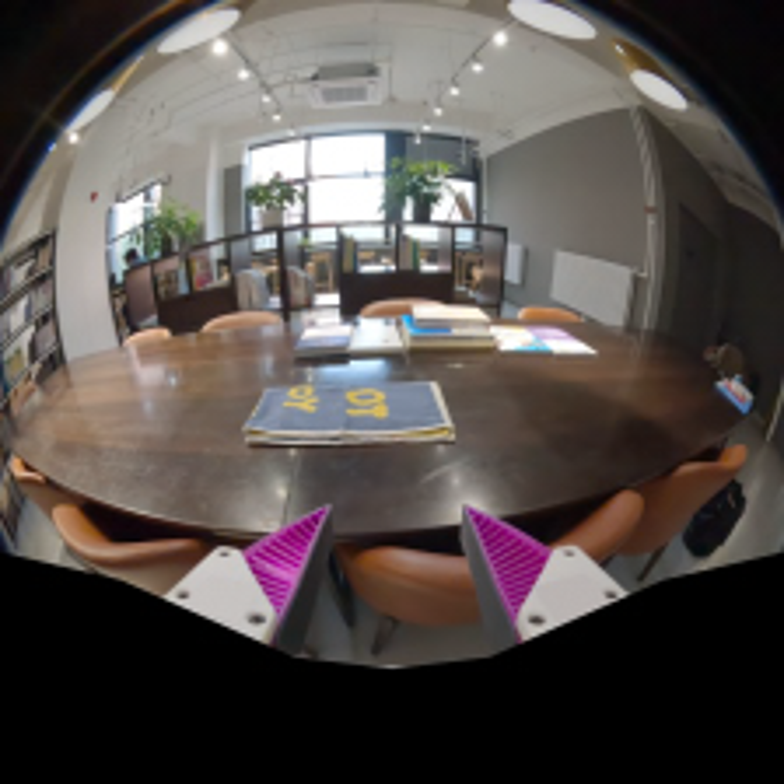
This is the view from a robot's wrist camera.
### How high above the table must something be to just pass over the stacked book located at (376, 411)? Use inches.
Its top is 0.7 in up.

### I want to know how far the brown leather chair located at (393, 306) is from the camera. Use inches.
Approximately 49.7 in.

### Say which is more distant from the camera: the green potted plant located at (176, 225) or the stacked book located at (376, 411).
Probably the green potted plant.

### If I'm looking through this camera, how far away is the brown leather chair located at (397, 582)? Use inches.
Approximately 12.2 in.

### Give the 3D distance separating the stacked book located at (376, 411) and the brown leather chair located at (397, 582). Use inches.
Estimated: 12.6 in.

